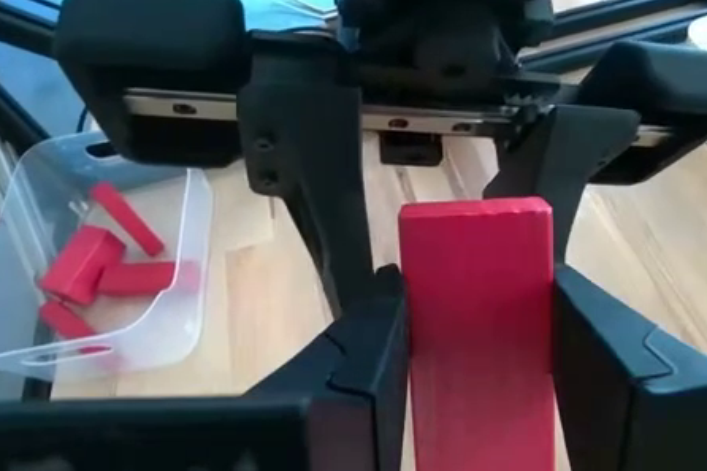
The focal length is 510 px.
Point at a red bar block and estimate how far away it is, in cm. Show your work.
Pixel: (94, 248)
Edges: (62, 297), (107, 230)
Size in the image = sqrt((107 - 62)^2 + (297 - 230)^2) = 81 px
Actual size ≈ 6.2 cm
Distance = focal length * actual size / size in the image = 510 * 6.2 / 81 = 39.0 cm
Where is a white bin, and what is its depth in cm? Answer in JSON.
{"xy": [148, 327], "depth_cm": 34.7}
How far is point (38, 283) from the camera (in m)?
0.41
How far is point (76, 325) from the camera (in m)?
0.41
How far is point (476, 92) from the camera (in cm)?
15.7
